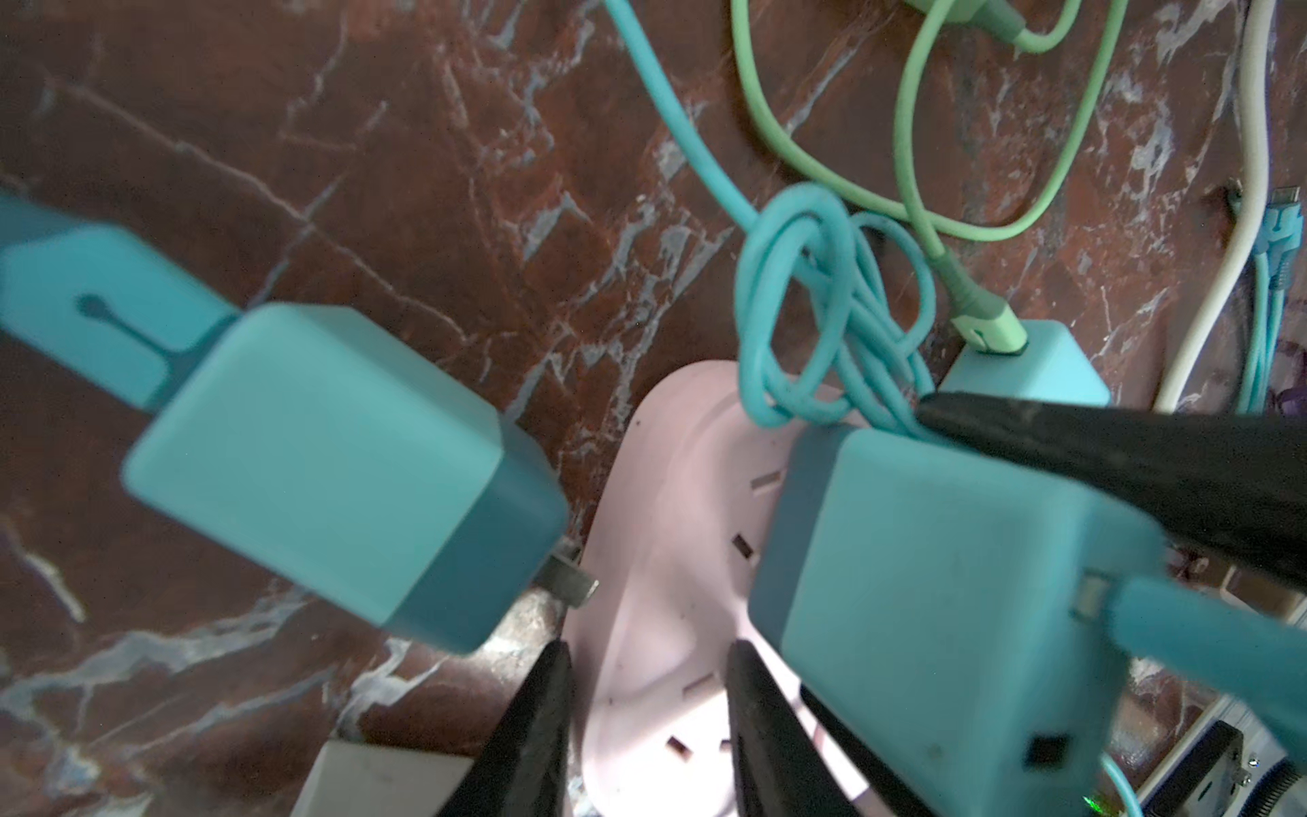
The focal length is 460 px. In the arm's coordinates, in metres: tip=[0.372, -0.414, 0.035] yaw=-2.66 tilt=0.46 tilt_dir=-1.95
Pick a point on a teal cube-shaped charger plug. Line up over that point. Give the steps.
Teal cube-shaped charger plug: at (934, 600)
Going straight down, the gripper lands at: (647, 671)
Offset right in the picture ≈ 0.022 m
Offset up in the picture ≈ 0.034 m
Picture right, in the arm's axes = (cos(yaw), sin(yaw)) = (cos(-2.66), sin(-2.66)) = (-0.886, -0.463)
Picture up, in the arm's axes = (-sin(yaw), cos(yaw)) = (0.463, -0.886)
Move = offset right × picture right + offset up × picture up = 0.022 × (-0.886, -0.463) + 0.034 × (0.463, -0.886) = (-0.004, -0.040) m
Target = tip + move = (0.372, -0.414) + (-0.004, -0.040) = (0.368, -0.454) m
Length of the move = √((-0.004)² + (-0.040)²) = 0.040 m
Already lined up (within 0.02 m)? 0.040 ≥ 0.02, so no
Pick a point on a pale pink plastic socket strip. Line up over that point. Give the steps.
Pale pink plastic socket strip: at (658, 566)
Going straight down, the gripper lands at: (647, 671)
Offset right in the picture ≈ 0.000 m
Offset up in the picture ≈ 0.024 m
Picture right, in the arm's axes = (cos(yaw), sin(yaw)) = (cos(-2.66), sin(-2.66)) = (-0.886, -0.463)
Picture up, in the arm's axes = (-sin(yaw), cos(yaw)) = (0.463, -0.886)
Move = offset right × picture right + offset up × picture up = 0.000 × (-0.886, -0.463) + 0.024 × (0.463, -0.886) = (0.011, -0.021) m
Target = tip + move = (0.372, -0.414) + (0.011, -0.021) = (0.383, -0.435) m
Length of the move = √(0.011² + (-0.021)²) = 0.024 m
Already lined up (within 0.02 m)? 0.024 ≥ 0.02, so no
